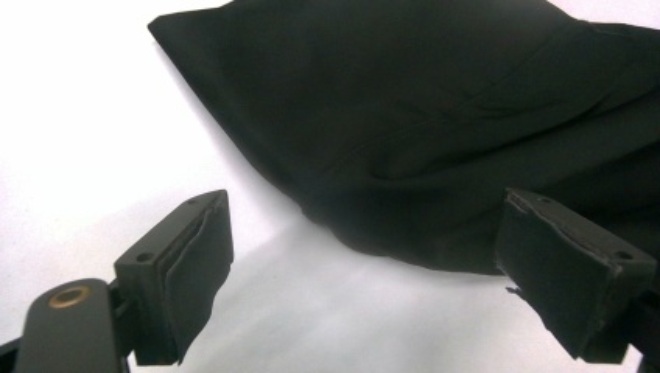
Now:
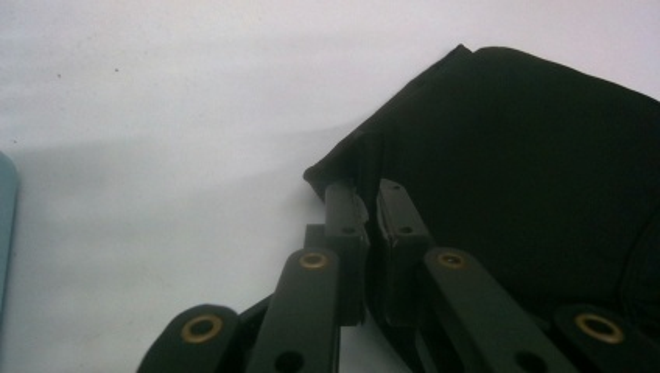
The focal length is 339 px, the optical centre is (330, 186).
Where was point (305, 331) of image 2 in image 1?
on the gripper
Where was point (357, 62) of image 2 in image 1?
out of view
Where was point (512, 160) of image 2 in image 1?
[281, 30]
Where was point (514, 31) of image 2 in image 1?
out of view
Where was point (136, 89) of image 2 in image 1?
out of view
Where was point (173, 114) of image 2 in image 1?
out of view
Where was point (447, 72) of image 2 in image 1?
out of view
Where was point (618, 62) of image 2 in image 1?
out of view
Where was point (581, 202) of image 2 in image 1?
[346, 48]
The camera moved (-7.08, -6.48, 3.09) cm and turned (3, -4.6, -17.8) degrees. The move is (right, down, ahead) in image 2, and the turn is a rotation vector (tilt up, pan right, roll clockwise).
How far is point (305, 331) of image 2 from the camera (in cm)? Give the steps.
In image 1: it moves with the camera, so can't triangulate
Estimated depth ≈ 5.3 cm
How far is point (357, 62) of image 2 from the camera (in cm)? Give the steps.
In image 1: out of view, so can't triangulate
Estimated depth ≈ 16.2 cm
